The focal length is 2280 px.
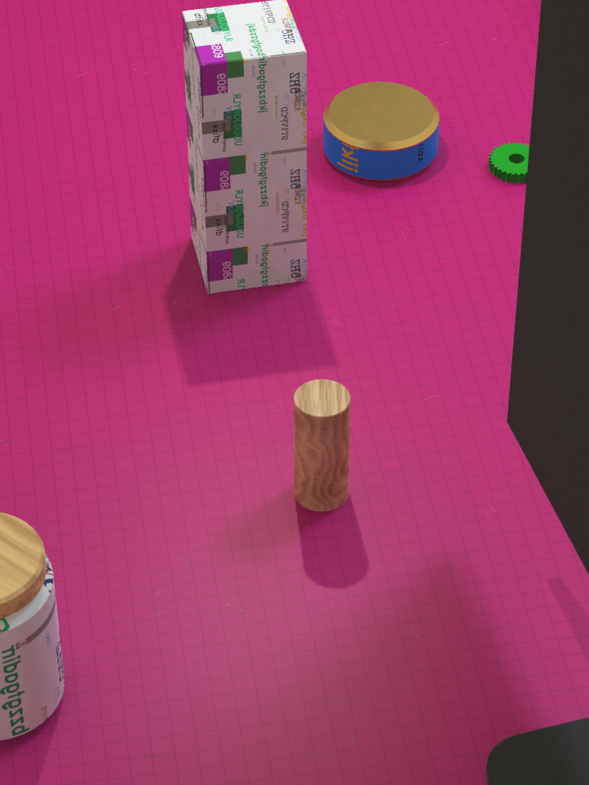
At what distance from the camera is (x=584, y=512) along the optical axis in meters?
1.256

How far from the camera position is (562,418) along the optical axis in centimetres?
126.2

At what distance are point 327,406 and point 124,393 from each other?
18.4 centimetres

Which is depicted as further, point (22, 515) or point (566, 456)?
point (22, 515)

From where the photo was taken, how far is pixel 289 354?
1.521 m

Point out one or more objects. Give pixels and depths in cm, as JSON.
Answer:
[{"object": "gear", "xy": [507, 160], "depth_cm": 166.8}, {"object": "can", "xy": [380, 131], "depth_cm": 165.0}]

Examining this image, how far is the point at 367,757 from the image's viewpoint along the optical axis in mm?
1268

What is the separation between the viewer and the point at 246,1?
72.58 inches

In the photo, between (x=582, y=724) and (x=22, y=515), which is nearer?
(x=582, y=724)

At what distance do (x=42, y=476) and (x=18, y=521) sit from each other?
0.189 metres

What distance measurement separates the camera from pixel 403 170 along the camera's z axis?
65.14 inches

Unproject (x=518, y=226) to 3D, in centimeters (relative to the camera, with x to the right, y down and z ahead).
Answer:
(15.9, -11.8, 162.3)

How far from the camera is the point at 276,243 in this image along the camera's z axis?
1551 millimetres

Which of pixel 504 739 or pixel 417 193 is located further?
pixel 417 193

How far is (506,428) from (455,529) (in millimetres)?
98

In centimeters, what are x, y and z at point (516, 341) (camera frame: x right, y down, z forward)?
(12.8, -2.9, 131.5)

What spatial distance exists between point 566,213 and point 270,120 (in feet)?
1.118

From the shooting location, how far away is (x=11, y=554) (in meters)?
1.229
